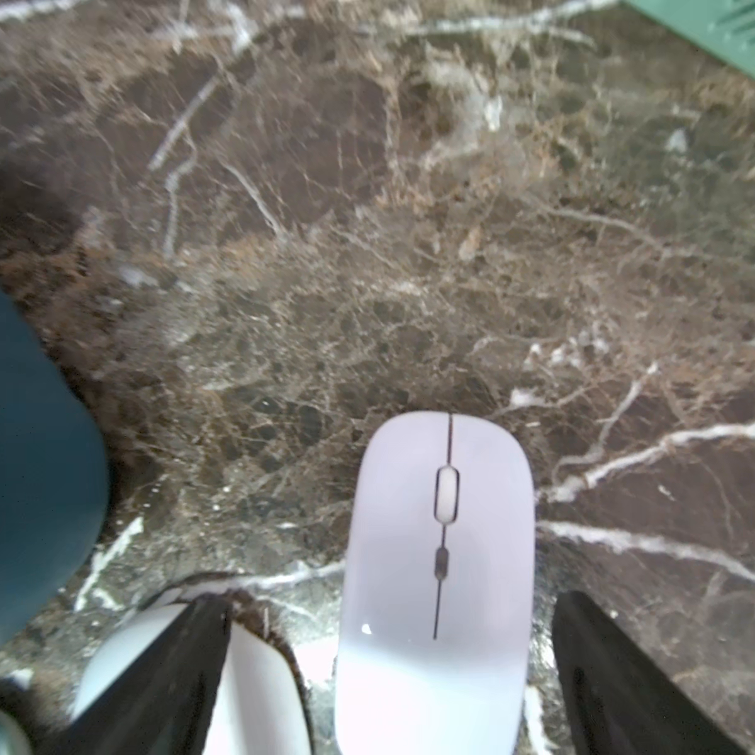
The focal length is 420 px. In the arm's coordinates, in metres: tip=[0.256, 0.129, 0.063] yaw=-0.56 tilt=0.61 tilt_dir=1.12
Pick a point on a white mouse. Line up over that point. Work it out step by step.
White mouse: pixel (436, 633)
Spot straight below the gripper: (394, 575)
Gap right in the image ~ 0.013 m
Gap up in the image ~ -0.015 m
Image right, in the arm's axes = (cos(yaw), sin(yaw)) = (cos(-0.56), sin(-0.56)) = (0.847, -0.531)
Image up, in the arm's axes = (-sin(yaw), cos(yaw)) = (0.531, 0.847)
Move = gap right * image right + gap up * image up = 0.013 * (0.847, -0.531) + (-0.015) * (0.531, 0.847) = (0.003, -0.020) m
New position = tip + move = (0.256, 0.129) + (0.003, -0.020) = (0.259, 0.109) m
Length of the move = sqrt(0.003**2 + (-0.020)**2) = 0.02022 m
Lined up already (within 0.02 m)? 0.02022 >= 0.02, so no
